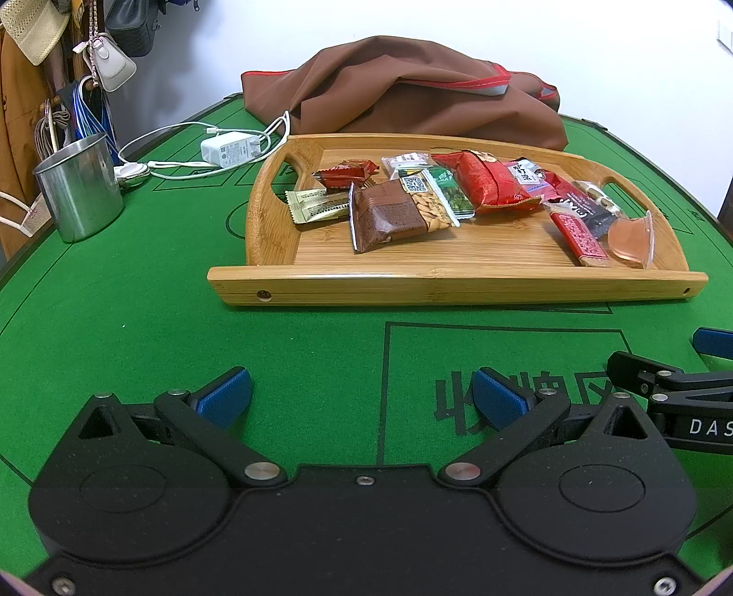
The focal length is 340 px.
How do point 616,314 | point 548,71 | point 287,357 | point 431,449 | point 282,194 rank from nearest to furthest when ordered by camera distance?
point 431,449 → point 287,357 → point 616,314 → point 282,194 → point 548,71

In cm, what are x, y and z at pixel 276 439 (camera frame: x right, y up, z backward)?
(-3.9, -6.6, -13.6)

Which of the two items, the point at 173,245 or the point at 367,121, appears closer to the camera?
the point at 173,245

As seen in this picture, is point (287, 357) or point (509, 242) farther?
point (509, 242)

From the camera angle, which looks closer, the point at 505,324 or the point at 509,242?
the point at 505,324

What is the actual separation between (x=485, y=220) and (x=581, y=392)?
15.1cm

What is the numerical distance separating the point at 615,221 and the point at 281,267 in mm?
251

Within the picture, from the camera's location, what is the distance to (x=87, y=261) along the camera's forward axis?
23.5 centimetres

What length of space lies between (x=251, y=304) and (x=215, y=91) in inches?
34.03

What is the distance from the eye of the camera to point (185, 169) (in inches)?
14.67

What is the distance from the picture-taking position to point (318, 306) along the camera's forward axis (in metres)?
0.196

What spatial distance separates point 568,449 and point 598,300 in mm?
178

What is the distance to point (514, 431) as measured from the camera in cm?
7.3

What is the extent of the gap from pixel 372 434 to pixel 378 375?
0.105ft

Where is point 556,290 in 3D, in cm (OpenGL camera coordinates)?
(11.6, -0.1, -18.5)

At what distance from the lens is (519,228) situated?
24.8 cm

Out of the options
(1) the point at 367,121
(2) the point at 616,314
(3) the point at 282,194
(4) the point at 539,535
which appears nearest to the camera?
(4) the point at 539,535

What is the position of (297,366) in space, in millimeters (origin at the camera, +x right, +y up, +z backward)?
(-34, -39, -167)

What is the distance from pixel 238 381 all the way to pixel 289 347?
4.7cm

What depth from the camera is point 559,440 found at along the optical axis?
82mm

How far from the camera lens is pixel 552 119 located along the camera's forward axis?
0.344m

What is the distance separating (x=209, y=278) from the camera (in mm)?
175

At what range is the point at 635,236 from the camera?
0.196 meters
